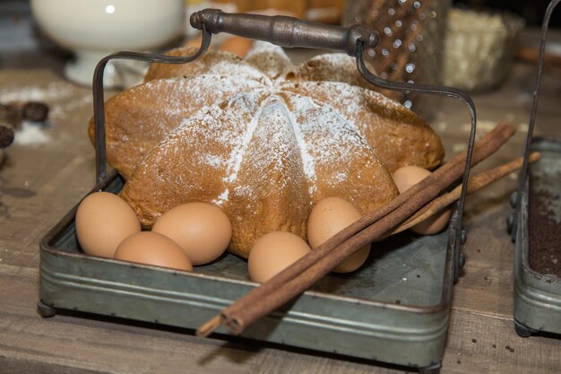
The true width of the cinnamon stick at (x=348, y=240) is 1.5 cm.
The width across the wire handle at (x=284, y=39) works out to 27.1 cm.
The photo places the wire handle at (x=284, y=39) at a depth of 80.6 cm.
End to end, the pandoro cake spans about 27.8 cm.
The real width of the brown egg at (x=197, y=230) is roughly 4.3 cm.
